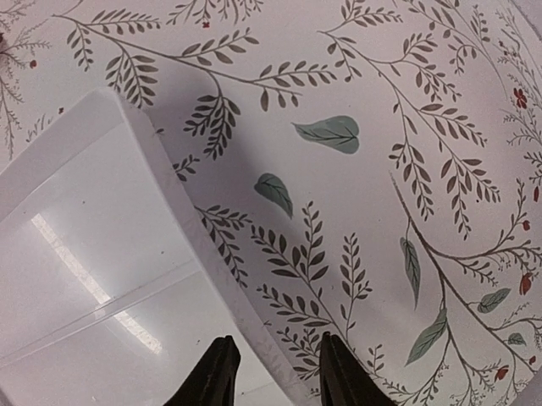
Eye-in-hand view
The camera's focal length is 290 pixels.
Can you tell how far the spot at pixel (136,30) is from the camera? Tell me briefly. The spot at pixel (136,30) sits about 125 millimetres away.
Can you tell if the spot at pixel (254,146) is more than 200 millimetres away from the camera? No
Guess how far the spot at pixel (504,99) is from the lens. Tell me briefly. 135 millimetres.
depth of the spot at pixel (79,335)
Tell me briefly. Roughly 130 millimetres.
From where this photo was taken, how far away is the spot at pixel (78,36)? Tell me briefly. That's 124 millimetres.
